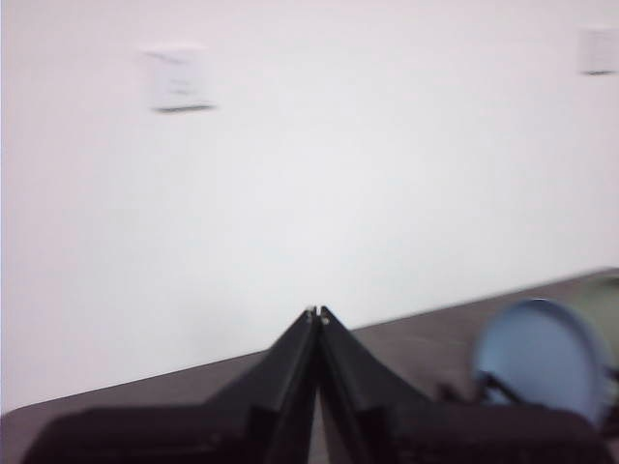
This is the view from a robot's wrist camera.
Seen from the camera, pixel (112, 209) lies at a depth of 28.8 in.
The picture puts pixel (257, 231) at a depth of 31.8 in.
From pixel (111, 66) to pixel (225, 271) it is 15.1 in.
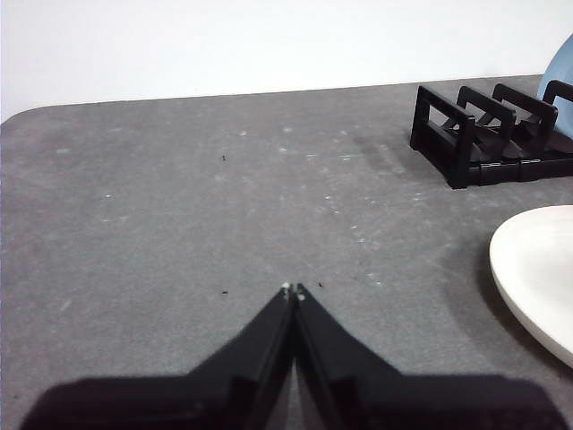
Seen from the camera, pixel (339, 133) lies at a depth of 22.7 in.
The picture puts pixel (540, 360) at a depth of 10.0 in.
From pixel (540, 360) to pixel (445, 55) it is 25.9 in.
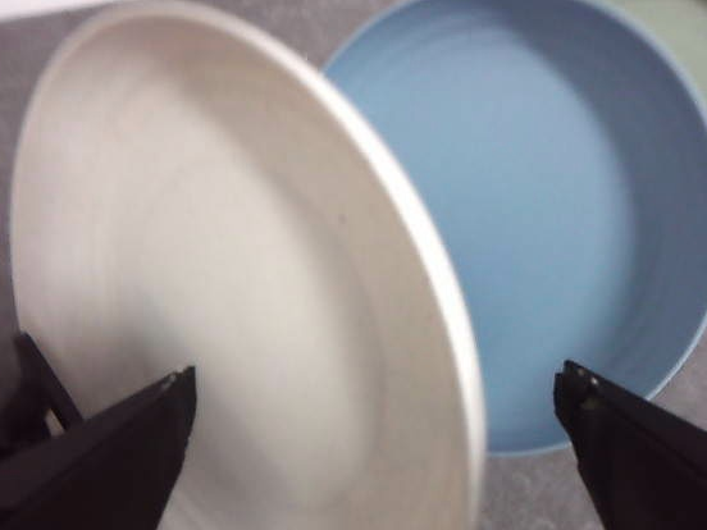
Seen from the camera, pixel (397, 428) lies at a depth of 6.3 in.
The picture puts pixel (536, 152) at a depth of 9.9 in.
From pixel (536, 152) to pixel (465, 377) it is 6.3 in.
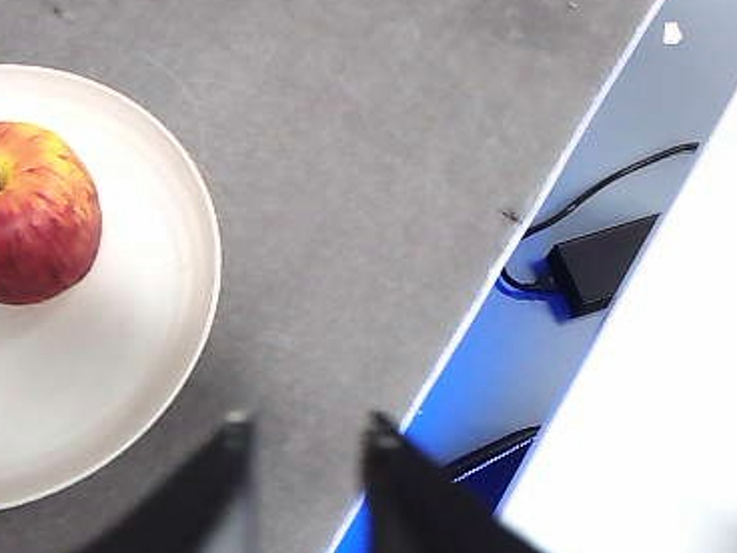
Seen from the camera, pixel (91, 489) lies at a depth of 14.7 in.
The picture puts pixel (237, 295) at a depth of 16.0 in.
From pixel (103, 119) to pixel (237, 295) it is 4.1 in.
